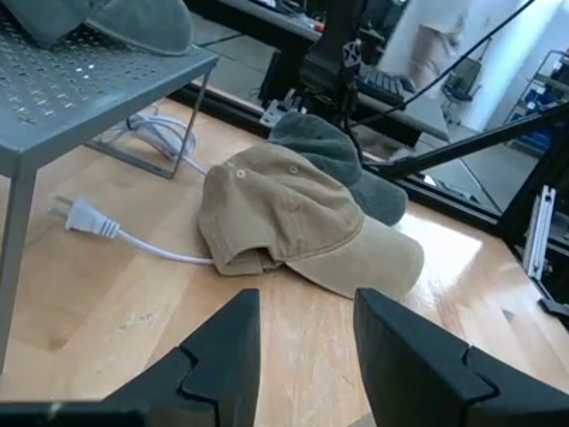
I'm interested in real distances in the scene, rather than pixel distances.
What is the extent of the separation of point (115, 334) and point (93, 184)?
185 mm

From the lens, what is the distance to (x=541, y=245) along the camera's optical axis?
2.315ft

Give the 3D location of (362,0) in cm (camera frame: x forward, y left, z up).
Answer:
(64.1, -10.6, 29.3)

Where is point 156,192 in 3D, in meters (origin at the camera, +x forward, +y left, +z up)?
(0.447, 0.127, 0.020)

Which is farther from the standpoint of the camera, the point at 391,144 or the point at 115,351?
the point at 391,144

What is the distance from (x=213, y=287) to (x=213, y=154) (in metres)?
0.276

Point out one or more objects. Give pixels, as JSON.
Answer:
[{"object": "white plug cable", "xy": [113, 226]}]

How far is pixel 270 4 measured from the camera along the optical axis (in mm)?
1273

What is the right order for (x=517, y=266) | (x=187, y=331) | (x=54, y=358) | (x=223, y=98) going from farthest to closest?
(x=223, y=98) > (x=517, y=266) > (x=187, y=331) > (x=54, y=358)

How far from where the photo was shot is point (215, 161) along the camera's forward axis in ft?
1.881

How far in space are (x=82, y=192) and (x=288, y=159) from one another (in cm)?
20.2

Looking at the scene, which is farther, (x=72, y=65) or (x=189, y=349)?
(x=72, y=65)

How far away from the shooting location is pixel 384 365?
86mm

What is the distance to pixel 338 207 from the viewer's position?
0.428 meters

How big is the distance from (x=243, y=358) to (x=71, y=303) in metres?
0.251

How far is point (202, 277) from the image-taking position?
0.361 m

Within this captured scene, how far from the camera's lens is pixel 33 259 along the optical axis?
0.998 ft

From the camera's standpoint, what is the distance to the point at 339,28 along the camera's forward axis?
0.658 meters
